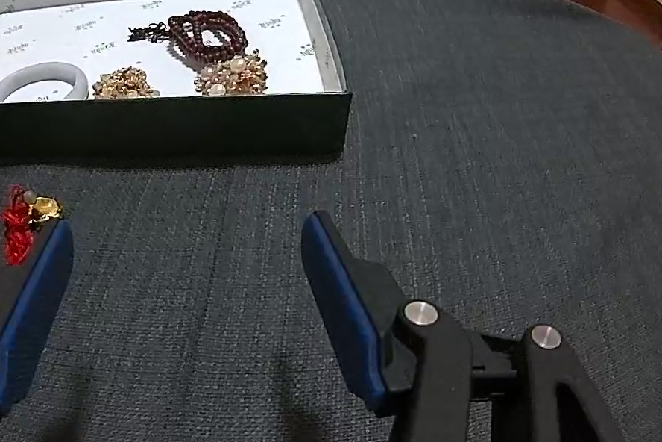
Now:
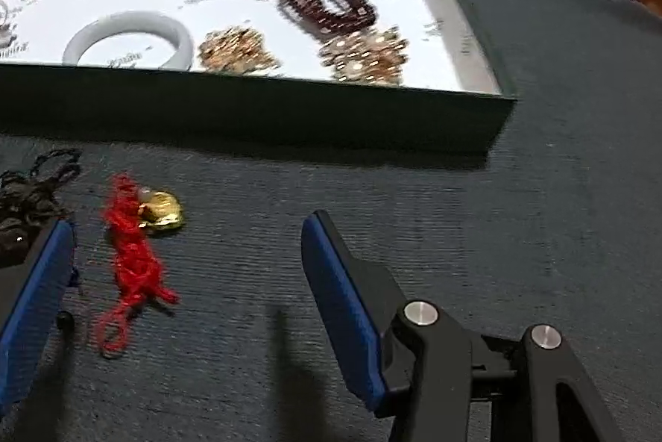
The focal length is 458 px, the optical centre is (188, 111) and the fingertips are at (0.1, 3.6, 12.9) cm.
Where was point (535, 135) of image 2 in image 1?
[400, 128]
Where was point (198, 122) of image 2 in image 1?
[85, 143]
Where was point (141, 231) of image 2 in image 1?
[30, 228]
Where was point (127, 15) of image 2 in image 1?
[40, 66]
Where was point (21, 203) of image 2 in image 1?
out of view
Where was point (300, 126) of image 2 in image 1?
[161, 140]
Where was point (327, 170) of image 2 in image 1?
[186, 173]
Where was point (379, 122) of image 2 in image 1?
[231, 129]
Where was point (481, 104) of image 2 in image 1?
[317, 104]
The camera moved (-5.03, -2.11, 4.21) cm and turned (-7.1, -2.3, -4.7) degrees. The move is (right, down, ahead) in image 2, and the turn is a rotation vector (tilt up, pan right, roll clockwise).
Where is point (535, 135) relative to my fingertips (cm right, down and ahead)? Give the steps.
Same point in image 1: (400, 128)
Lens distortion: too large to triangulate
Estimated depth ≈ 18.1 cm
Right of the camera ≈ 17.5 cm
Down from the camera ≈ 1.2 cm
Offset = (right, down, depth) − fingertips = (17.5, 1.2, 18.1) − (0.1, 3.6, 12.9) = (17.4, -2.4, 5.2) cm
If I closed now, would that point be between the fingertips? no
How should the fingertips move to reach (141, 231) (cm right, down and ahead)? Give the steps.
Same point in image 1: (30, 228)
Lens distortion: too large to triangulate
Estimated depth ≈ 16.3 cm
Right of the camera = (x − centre x) × depth / focal length = (141 − 188) × 16.3 / 458 = -1.7 cm
Down from the camera = (y − centre y) × depth / focal length = (231 − 111) × 16.3 / 458 = 4.3 cm
Offset = (right, down, depth) − fingertips = (-1.7, 4.3, 16.3) − (0.1, 3.6, 12.9) = (-1.8, 0.7, 3.4) cm
If I closed now, would that point be between the fingertips? no
